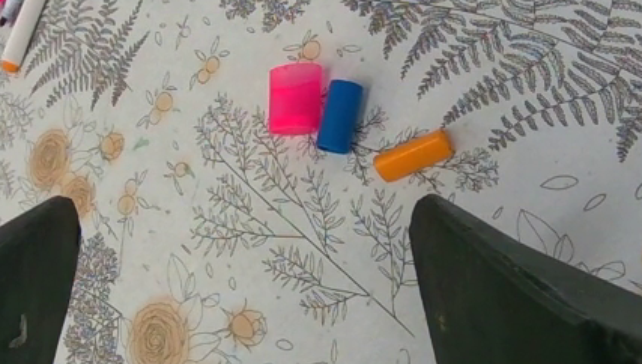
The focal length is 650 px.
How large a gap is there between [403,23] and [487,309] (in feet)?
0.677

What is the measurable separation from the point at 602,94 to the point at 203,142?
0.612 feet

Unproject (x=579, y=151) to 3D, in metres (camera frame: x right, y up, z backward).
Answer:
(0.093, 0.012, -0.248)

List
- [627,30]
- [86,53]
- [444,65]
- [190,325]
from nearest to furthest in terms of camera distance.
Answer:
[627,30] → [444,65] → [190,325] → [86,53]

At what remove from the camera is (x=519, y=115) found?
10.29 inches

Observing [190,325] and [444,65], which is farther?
[190,325]

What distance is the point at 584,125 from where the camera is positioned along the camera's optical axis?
24.9 cm

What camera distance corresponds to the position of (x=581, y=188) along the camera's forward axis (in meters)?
0.246

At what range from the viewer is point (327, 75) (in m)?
0.307

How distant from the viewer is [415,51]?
0.942 feet

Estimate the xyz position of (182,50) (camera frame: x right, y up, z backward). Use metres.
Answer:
(-0.078, 0.074, -0.356)

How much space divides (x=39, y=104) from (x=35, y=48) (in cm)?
4.5

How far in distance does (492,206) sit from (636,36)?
3.17 inches

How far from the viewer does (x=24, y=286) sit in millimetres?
111

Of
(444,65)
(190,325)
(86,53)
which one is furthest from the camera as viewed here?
(86,53)

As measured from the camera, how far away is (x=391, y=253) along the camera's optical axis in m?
0.276

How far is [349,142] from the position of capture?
0.288 meters

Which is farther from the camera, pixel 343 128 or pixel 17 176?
pixel 17 176

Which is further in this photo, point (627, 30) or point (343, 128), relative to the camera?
point (343, 128)

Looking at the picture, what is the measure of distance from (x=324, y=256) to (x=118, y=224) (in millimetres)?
131

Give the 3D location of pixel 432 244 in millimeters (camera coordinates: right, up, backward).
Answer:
(22, -12, -138)

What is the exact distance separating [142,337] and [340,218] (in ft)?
0.414

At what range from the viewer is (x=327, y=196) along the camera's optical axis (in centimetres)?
29.5
